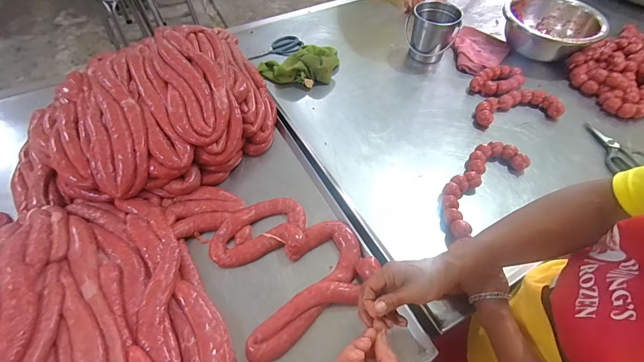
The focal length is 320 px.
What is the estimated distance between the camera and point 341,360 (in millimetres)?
384

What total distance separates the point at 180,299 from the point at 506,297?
0.519 metres

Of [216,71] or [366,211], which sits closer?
[366,211]

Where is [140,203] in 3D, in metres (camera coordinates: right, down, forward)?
(-0.360, 0.046, 0.629)

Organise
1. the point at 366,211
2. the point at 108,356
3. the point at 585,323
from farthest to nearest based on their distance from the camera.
the point at 366,211
the point at 108,356
the point at 585,323

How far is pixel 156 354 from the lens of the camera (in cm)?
44.8

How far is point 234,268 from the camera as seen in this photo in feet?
1.969

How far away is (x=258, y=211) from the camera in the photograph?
657mm

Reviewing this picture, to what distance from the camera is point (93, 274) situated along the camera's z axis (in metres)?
0.505

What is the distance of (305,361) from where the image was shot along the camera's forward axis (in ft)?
1.646

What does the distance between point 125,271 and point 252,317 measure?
0.226m

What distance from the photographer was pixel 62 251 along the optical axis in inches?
21.16

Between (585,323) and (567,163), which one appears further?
(567,163)

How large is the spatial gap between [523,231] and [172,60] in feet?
2.533

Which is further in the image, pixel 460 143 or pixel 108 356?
pixel 460 143

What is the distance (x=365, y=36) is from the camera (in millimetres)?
1136

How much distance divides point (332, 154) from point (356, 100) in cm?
21.7

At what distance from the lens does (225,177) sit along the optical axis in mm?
725

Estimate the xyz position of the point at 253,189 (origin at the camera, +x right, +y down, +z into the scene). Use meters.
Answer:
(-0.155, 0.019, 0.714)

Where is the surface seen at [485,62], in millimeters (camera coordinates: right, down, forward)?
(491, -356, 954)

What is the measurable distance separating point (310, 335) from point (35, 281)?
0.430 m

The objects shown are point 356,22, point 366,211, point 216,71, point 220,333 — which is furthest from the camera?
point 356,22

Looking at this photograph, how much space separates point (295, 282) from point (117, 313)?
282 mm
